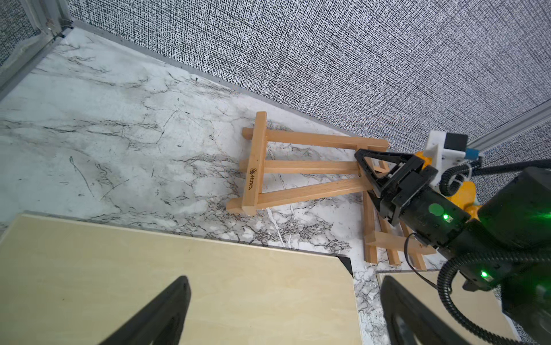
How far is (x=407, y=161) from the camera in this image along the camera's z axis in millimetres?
249

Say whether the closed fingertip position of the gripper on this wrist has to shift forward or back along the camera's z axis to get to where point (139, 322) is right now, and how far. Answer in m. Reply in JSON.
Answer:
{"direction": "back", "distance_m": 0.030}

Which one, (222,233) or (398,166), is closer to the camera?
(398,166)

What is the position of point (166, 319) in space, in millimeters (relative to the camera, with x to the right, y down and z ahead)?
(-46, 53, 76)

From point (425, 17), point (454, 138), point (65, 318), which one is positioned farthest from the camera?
point (425, 17)

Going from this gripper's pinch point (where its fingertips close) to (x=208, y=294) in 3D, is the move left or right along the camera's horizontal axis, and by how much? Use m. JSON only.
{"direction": "left", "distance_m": 0.092}

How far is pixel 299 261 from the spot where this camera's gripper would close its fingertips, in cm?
24.0

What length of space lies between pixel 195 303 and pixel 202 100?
12.87 inches

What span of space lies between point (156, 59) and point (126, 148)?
20.3 centimetres

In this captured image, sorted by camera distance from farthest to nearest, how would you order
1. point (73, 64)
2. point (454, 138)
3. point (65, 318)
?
point (73, 64) > point (454, 138) > point (65, 318)

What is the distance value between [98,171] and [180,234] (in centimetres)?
12.9

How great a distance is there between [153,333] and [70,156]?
290 mm

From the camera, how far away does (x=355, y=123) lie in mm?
616

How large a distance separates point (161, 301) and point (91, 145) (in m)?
0.290

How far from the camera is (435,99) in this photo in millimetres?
568

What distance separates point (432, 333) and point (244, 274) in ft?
0.823

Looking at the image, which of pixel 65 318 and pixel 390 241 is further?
pixel 390 241

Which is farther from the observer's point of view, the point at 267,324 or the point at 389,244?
the point at 389,244

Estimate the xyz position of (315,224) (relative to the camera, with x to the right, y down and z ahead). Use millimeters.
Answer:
(66, 87, 373)

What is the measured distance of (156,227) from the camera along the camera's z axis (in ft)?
0.820

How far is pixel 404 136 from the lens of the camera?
2.250 ft

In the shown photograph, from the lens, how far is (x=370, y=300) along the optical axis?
8.8 cm

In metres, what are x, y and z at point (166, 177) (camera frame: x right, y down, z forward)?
(-0.169, 0.002, 0.284)

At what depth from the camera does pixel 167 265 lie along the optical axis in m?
0.236

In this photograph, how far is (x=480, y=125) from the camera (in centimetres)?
65.5

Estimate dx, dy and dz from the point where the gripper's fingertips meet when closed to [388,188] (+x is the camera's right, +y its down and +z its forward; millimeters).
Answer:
(135, -36, 149)

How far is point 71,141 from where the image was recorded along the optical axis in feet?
0.822
